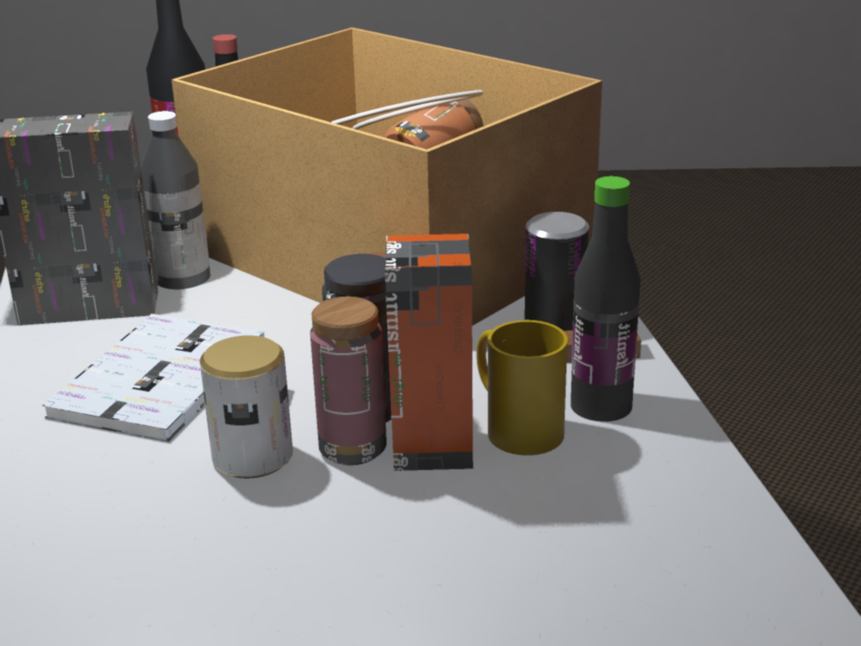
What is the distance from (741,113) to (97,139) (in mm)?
3122

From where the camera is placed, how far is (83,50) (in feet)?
13.05

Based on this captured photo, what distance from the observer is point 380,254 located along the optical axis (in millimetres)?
1253

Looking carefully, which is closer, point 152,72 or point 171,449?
point 171,449

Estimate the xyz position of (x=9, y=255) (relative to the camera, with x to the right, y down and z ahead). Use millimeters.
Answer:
(-456, -73, 1329)

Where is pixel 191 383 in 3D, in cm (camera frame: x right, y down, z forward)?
(-23.8, 6.1, 121.9)

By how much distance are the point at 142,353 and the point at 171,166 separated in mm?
231

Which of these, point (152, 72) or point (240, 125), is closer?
point (240, 125)

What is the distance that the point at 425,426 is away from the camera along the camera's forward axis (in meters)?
1.08

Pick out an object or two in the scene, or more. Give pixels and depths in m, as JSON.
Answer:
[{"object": "bottle", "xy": [605, 311], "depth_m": 1.113}, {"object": "box", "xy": [75, 219], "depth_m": 1.320}]

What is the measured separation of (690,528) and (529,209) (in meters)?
0.47

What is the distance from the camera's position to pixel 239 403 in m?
1.06

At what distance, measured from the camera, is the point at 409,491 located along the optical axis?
107.4 centimetres

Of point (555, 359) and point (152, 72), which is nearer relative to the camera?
point (555, 359)

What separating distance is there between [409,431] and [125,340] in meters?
0.38

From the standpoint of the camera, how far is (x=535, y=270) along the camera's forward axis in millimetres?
1286

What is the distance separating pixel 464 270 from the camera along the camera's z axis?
1010 millimetres

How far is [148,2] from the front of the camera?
390.0 cm
